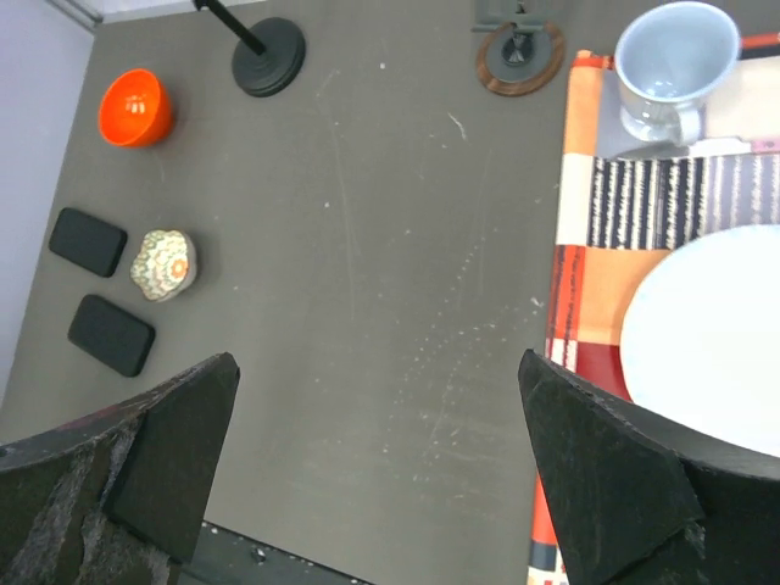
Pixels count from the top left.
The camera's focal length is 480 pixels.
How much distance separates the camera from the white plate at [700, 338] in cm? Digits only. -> 39.7
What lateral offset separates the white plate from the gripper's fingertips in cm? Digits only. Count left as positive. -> -26.5
